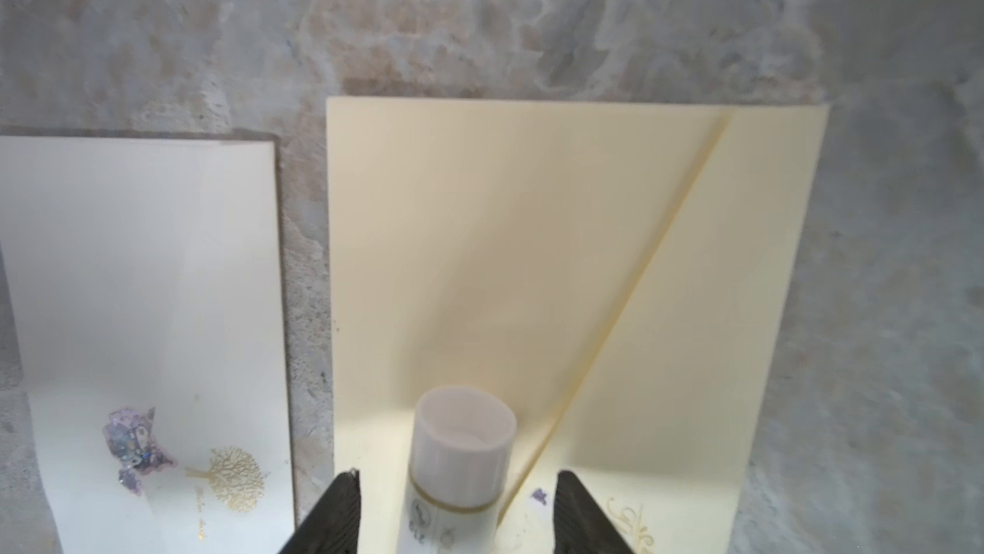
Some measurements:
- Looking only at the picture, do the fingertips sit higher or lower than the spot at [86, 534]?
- In the picture, the fingertips appear higher than the spot at [86, 534].
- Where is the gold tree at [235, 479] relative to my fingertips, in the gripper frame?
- In the end effector's own frame, reaching the gold tree at [235, 479] takes a move of 7.3 cm left, 3.6 cm down and 3.3 cm forward.
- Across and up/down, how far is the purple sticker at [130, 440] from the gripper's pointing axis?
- The in-plane displacement from the gripper axis to the purple sticker at [130, 440] amounts to 11.7 cm left and 3.1 cm down.
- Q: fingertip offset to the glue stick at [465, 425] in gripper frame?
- About 0.5 cm right, 1.4 cm up and 0.8 cm forward.
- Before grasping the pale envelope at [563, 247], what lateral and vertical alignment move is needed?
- I'd say 3.0 cm right and 4.8 cm up.
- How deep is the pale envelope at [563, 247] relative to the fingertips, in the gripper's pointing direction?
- 2.7 cm or so.
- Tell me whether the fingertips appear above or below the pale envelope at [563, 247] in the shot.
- In the shot, the fingertips are below the pale envelope at [563, 247].
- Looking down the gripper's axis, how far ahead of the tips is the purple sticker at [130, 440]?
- 4.5 cm from the fingertips.
